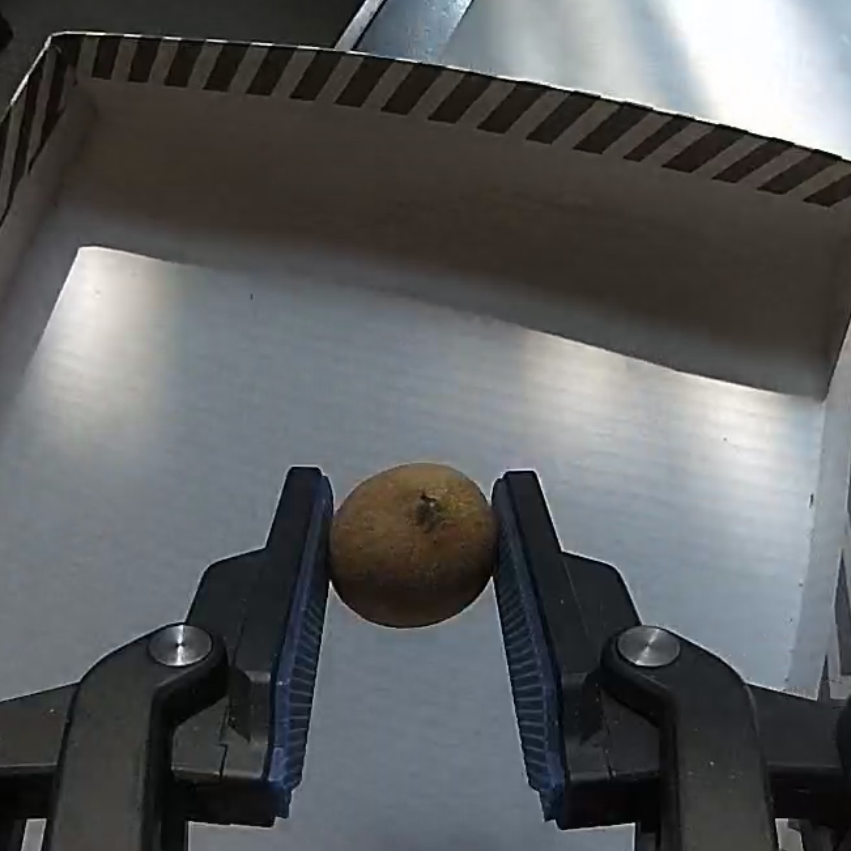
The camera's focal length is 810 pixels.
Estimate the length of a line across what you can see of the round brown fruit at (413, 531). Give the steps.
Physical size: about 2.4 cm
Endpoints: (413, 463), (413, 628)
Size in pixels = 628 - 463 = 165 px
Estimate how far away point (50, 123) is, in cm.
21.0
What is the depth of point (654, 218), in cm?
21.3
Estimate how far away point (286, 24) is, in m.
1.277
